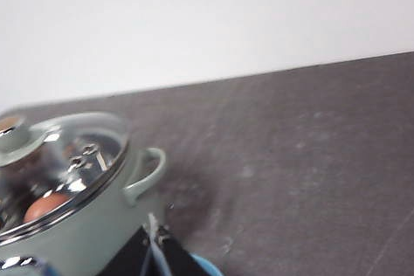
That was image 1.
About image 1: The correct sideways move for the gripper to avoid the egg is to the right.
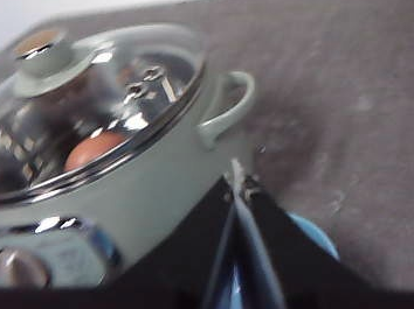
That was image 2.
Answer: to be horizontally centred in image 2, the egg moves right.
